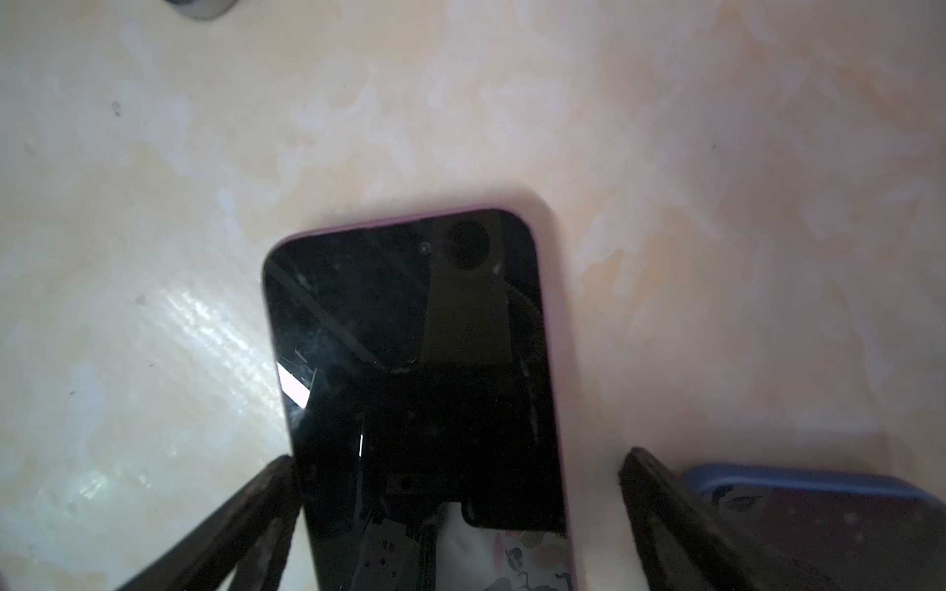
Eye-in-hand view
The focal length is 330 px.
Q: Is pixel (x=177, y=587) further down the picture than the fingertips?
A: yes
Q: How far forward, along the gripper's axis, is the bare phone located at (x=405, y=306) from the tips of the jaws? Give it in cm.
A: roughly 1.4 centimetres
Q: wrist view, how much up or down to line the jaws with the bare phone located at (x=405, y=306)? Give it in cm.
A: up 4.2 centimetres
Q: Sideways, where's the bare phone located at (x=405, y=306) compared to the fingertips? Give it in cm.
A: left 1.3 centimetres
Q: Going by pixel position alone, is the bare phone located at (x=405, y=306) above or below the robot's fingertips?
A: above
